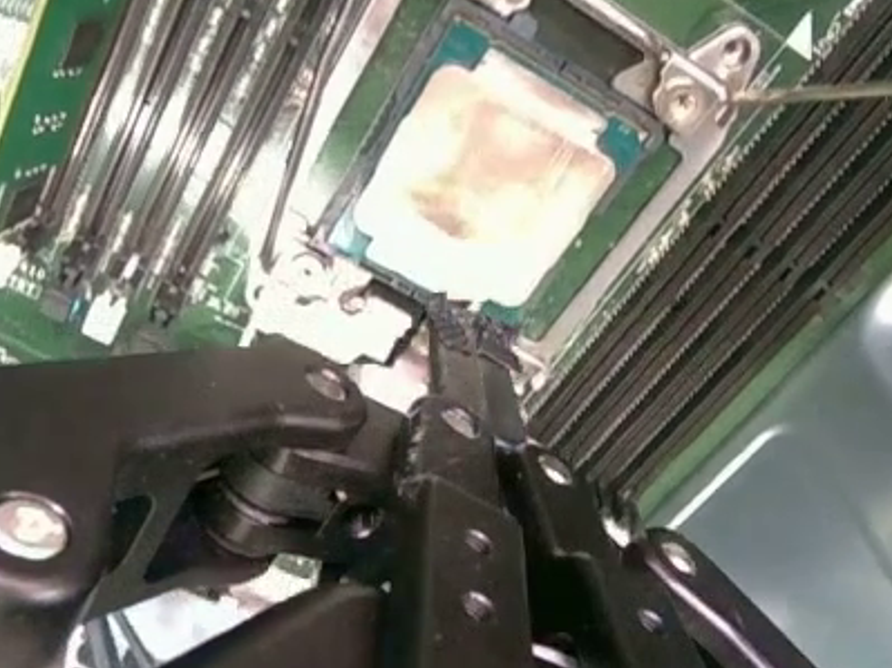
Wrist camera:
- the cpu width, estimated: 4 centimeters.
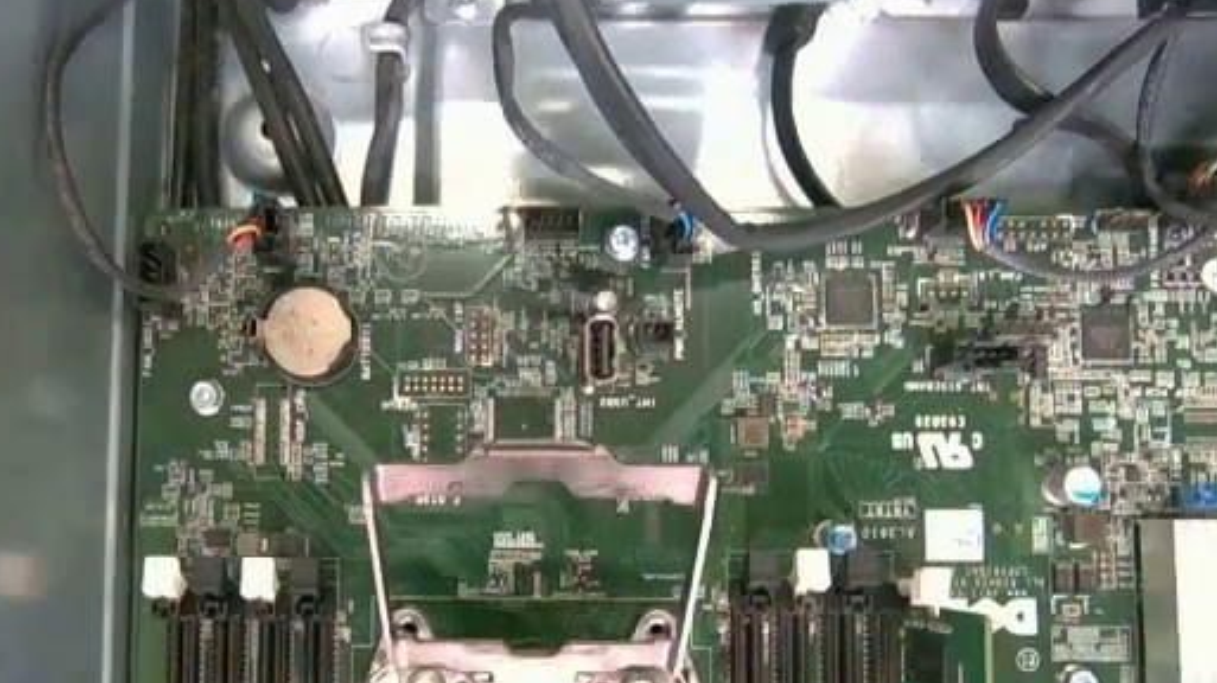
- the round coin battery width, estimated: 2 centimeters.
